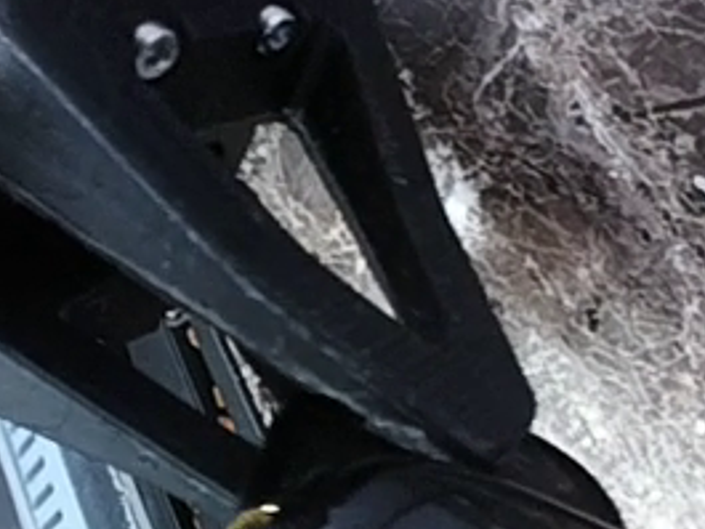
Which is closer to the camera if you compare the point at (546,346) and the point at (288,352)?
The point at (288,352).
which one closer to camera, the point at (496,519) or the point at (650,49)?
The point at (496,519).
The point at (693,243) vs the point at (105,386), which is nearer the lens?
The point at (105,386).
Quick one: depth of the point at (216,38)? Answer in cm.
11.2 cm.
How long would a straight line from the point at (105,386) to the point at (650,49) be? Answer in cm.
14.4 cm.
